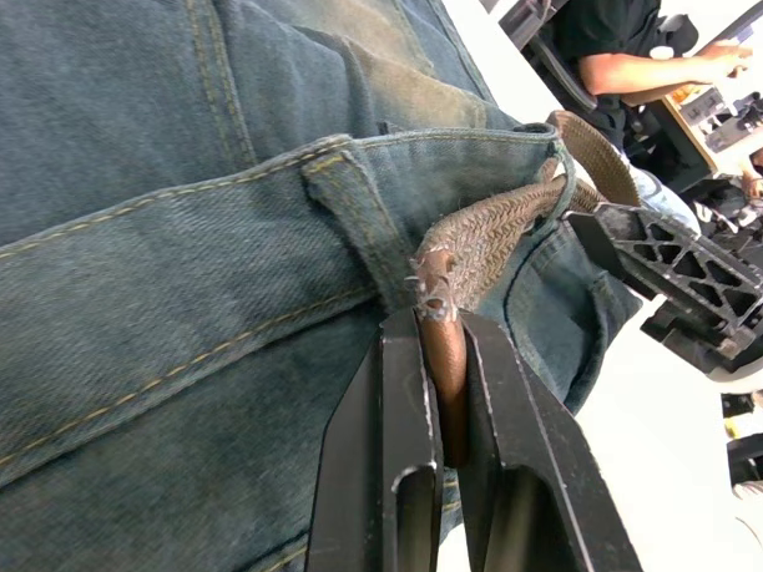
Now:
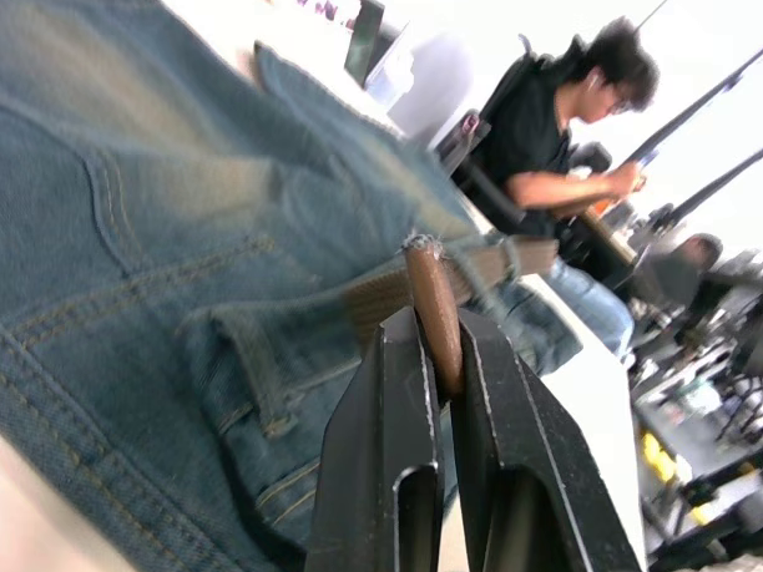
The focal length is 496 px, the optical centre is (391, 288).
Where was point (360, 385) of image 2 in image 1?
on the gripper
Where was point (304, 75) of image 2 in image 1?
out of view
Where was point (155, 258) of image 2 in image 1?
[179, 166]
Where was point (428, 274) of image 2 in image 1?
moved
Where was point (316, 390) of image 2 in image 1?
hidden
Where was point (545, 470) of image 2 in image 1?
on the gripper
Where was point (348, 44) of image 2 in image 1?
out of view
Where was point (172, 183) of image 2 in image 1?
[200, 54]
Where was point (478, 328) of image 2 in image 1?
on the gripper
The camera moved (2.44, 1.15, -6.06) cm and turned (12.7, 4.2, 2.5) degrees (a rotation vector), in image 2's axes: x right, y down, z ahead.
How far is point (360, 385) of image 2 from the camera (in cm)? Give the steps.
Match in image 1: it moves with the camera, so can't triangulate
Depth ≈ 7.3 cm
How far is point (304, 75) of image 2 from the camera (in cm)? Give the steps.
Match in image 1: out of view, so can't triangulate
Depth ≈ 49.4 cm
